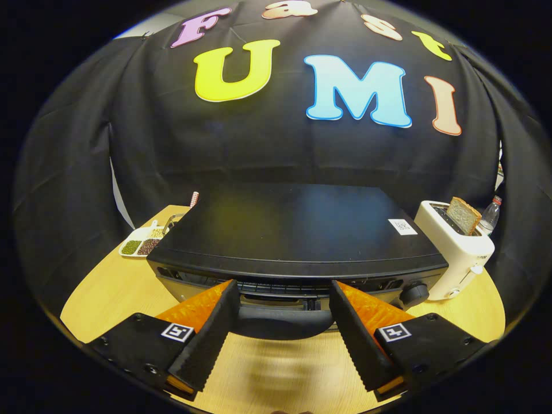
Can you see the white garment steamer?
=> nope
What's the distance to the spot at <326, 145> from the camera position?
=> Depth: 522 mm.
